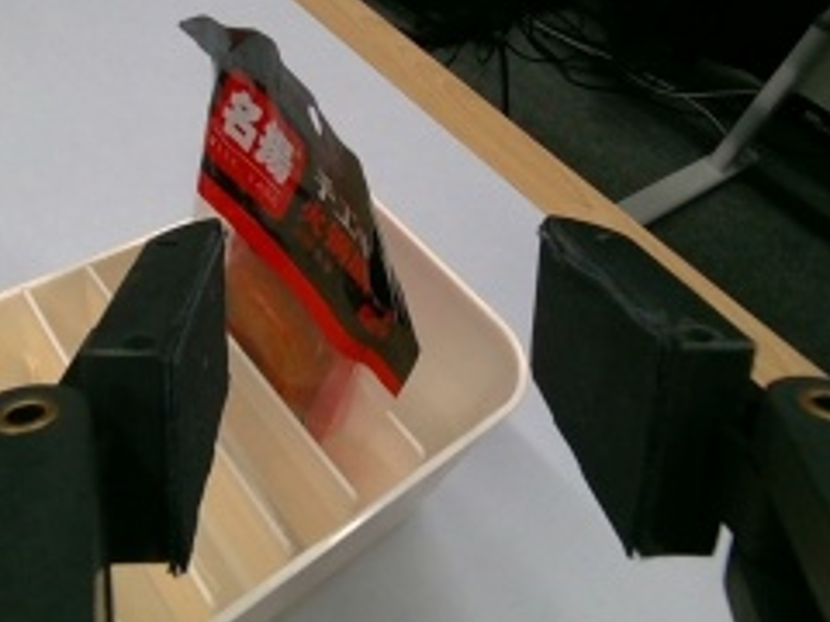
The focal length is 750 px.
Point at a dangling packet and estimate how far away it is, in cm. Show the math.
Pixel: (319, 309)
Edge pixels: (224, 26), (345, 401)
Size in the image = sqrt((345 - 224)**2 + (401 - 26)**2) = 394 px
Real size ~ 12.7 cm
Distance from the camera = focal length * real size / size in the image = 750 * 12.7 / 394 = 24.2 cm
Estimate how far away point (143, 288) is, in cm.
8.4
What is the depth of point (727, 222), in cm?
158.1
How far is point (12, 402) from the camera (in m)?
0.067
